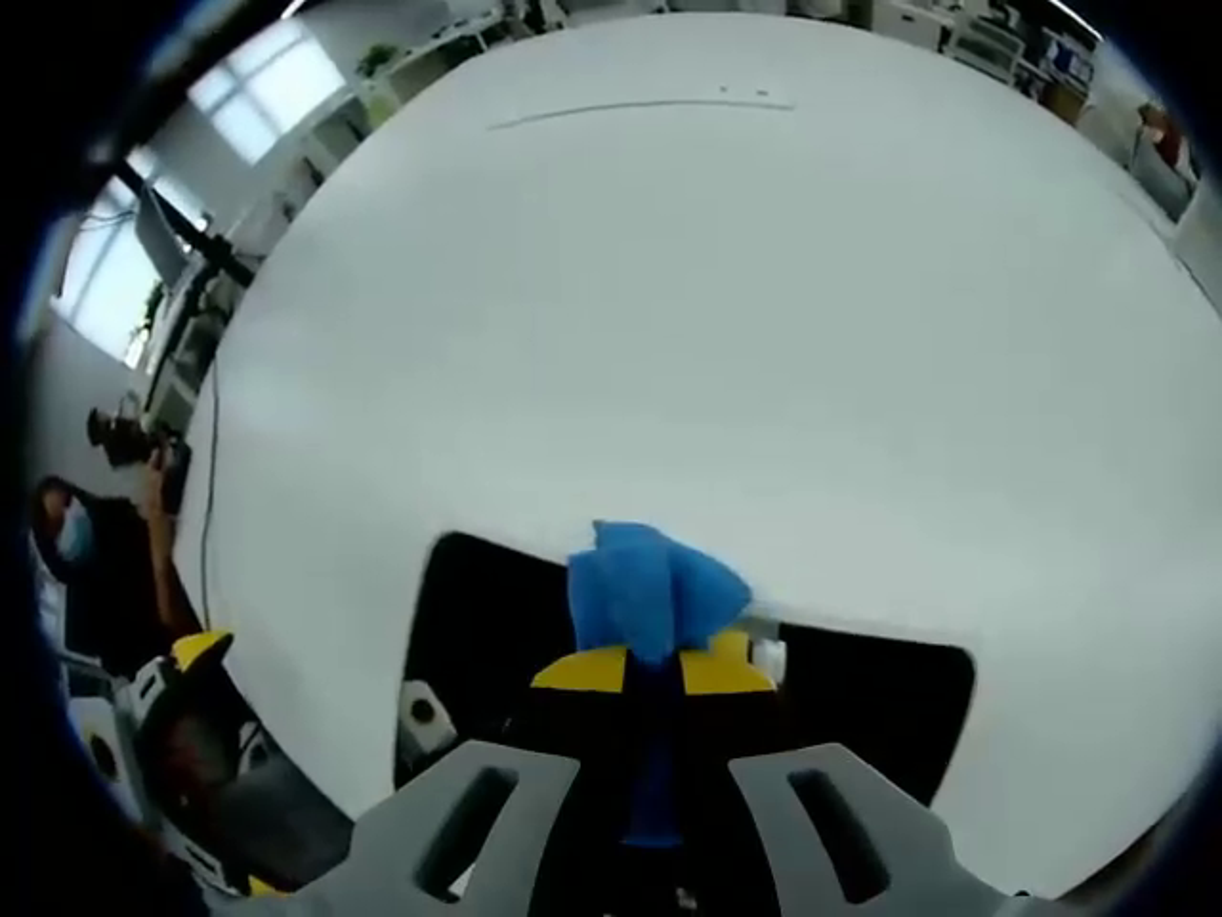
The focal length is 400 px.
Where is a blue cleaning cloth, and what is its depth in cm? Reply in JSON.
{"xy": [646, 591], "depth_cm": 11.0}
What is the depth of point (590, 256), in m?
0.198
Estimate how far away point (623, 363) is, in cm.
17.3
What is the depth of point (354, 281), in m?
0.256
